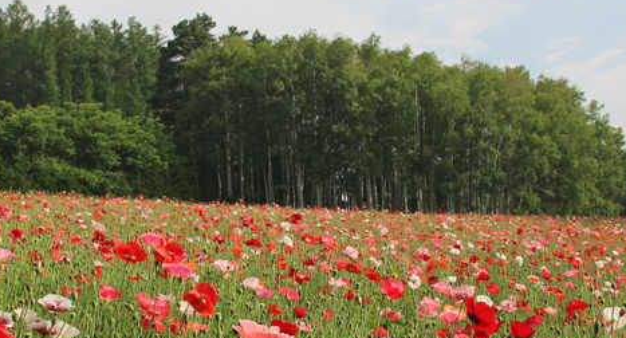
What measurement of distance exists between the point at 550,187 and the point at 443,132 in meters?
10.5

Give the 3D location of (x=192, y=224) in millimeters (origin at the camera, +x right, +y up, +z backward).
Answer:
(-1392, -635, -6896)

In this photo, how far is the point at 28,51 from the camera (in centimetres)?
5540

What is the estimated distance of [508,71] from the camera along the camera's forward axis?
4779 cm

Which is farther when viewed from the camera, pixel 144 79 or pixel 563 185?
pixel 144 79

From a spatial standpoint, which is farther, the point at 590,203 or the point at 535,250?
the point at 590,203

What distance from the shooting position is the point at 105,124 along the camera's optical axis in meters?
35.3

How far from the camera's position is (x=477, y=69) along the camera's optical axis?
39.0 m

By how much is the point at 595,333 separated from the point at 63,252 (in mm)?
3207

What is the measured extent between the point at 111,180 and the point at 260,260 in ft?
103

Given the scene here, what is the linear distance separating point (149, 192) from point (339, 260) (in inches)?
1300

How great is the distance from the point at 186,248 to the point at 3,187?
29.1m

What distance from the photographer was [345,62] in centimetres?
3628

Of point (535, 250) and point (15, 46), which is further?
point (15, 46)

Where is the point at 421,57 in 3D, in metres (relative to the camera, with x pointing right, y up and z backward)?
(6.42, 6.80, -38.16)

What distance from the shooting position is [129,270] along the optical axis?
4165 mm

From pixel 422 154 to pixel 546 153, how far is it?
7.36m

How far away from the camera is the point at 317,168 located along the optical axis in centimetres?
3716

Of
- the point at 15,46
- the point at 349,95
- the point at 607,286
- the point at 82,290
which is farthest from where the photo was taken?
the point at 15,46

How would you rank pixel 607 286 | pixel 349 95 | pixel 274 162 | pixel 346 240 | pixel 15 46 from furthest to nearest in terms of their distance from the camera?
1. pixel 15 46
2. pixel 274 162
3. pixel 349 95
4. pixel 346 240
5. pixel 607 286

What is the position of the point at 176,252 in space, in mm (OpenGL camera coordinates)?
(-496, -301, -2164)

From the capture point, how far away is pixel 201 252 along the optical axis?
464 cm

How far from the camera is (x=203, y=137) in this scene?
135ft
